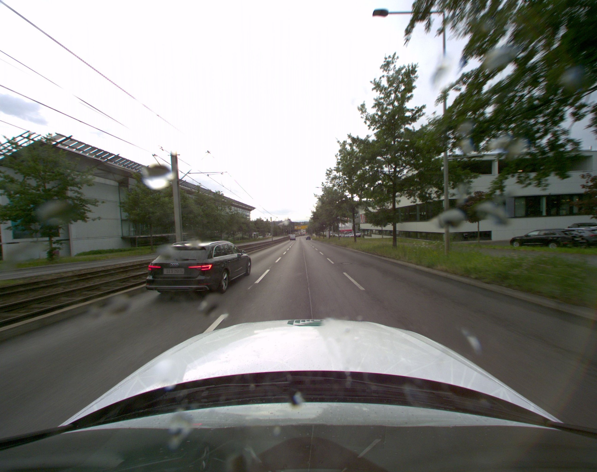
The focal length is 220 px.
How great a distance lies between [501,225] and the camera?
27.1m

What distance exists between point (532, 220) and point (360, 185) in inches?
1056

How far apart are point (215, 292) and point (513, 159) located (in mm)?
9366

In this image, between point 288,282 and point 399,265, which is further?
point 399,265

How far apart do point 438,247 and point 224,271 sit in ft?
33.5

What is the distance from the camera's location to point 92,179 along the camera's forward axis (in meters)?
21.3

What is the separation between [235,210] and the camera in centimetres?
6580

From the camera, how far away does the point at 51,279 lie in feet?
34.3

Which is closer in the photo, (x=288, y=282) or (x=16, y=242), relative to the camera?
(x=288, y=282)

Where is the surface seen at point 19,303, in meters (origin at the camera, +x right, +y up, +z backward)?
(-7.12, -1.70, -5.61)

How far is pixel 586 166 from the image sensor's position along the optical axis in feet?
90.7

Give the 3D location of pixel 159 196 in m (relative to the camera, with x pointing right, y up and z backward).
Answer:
(-21.61, 5.61, -33.74)

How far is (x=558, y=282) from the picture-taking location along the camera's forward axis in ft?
15.9

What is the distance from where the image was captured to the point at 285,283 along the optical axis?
7.17 metres

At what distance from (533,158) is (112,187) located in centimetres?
6072

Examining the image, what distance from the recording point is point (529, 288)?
512 cm

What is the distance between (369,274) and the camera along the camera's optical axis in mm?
8535

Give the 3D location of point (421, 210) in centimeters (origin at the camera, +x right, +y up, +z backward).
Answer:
(1997, 401, -3759)

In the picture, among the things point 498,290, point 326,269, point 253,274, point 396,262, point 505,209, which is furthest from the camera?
point 505,209

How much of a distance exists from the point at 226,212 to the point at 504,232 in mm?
57839

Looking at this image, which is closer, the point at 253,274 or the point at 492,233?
the point at 253,274

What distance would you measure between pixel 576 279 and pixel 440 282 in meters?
2.68

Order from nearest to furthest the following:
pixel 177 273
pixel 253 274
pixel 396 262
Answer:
pixel 177 273 → pixel 253 274 → pixel 396 262
